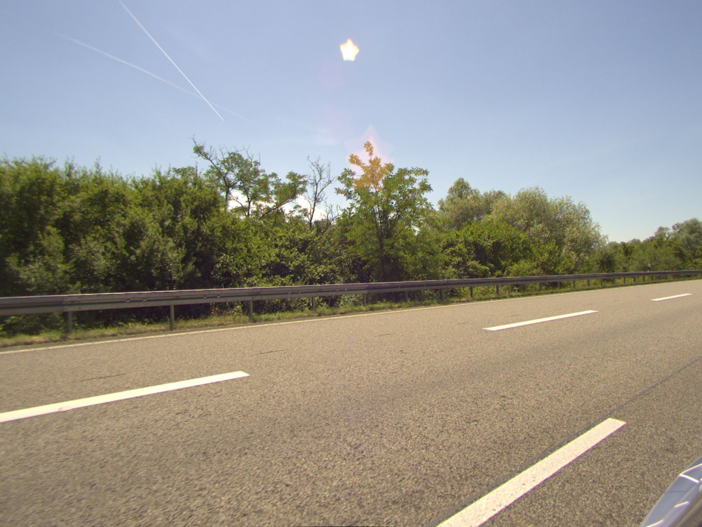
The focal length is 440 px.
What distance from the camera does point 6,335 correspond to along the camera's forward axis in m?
9.17

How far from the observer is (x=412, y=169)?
56.8ft

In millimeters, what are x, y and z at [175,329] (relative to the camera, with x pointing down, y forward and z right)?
(1354, 9284, -3757)

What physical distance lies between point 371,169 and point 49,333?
46.2ft

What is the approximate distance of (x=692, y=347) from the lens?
7.57 meters

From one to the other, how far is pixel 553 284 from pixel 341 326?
1998 cm

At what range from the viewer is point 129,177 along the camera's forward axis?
1415cm

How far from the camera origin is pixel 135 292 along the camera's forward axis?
11102mm

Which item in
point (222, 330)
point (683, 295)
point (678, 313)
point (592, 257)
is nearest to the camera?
point (222, 330)

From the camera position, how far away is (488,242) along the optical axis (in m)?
24.4

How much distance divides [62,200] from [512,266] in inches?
810

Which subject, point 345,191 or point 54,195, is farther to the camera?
point 345,191

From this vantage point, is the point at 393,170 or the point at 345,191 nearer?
the point at 345,191

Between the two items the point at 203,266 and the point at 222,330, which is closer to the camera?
the point at 222,330

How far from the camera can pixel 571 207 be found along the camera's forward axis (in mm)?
44261

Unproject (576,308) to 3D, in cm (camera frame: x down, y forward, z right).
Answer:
(133, 1372, 704)

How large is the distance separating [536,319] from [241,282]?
827cm

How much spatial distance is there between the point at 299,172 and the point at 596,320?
58.9ft

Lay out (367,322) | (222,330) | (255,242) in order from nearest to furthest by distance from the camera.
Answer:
(222,330) < (367,322) < (255,242)

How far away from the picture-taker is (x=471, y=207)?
46178 mm

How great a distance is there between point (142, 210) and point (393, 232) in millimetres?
10427

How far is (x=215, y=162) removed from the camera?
20389 millimetres

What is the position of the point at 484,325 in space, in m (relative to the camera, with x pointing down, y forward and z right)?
(1.35, 9.89, 3.00)
